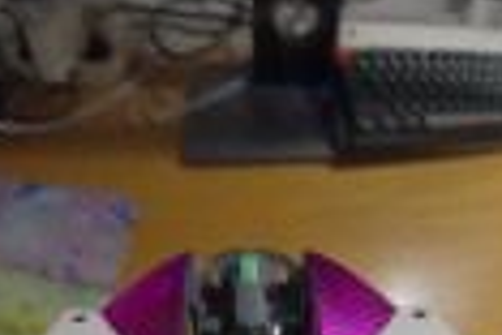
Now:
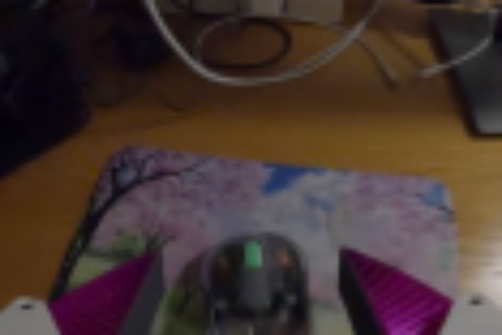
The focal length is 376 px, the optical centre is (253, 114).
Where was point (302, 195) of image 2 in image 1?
[36, 202]
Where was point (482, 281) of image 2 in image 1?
hidden
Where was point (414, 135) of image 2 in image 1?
[130, 165]
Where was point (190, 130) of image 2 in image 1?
out of view
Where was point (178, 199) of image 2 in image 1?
out of view
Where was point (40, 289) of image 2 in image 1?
out of view
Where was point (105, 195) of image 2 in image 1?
out of view
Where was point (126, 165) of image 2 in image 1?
out of view
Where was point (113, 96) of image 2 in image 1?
out of view
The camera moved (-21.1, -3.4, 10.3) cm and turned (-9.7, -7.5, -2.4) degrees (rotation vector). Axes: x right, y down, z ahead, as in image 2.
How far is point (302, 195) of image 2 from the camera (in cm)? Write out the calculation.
Same point in image 1: (36, 202)
Lens distortion: too large to triangulate
Depth: about 25.7 cm
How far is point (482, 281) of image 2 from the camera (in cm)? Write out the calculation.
Same point in image 1: hidden, so can't triangulate
Depth: about 19.9 cm
